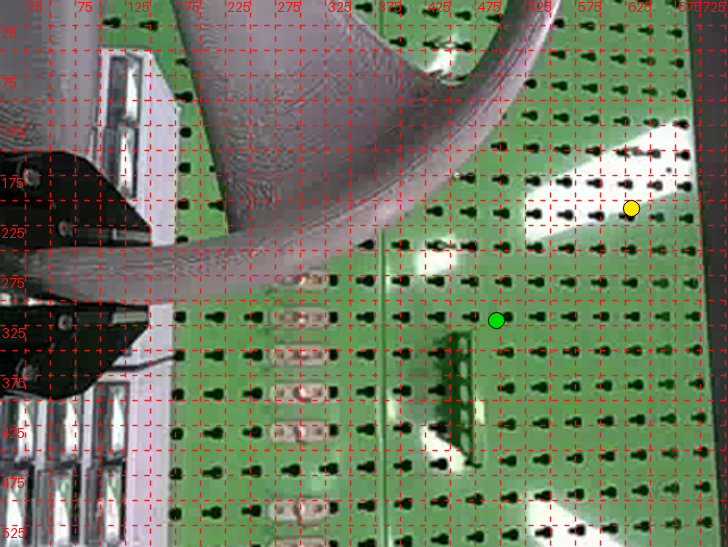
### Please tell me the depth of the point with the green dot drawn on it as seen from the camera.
0.686 metres

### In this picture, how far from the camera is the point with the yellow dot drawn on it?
0.730 metres

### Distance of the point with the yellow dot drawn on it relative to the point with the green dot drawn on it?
0.262 metres

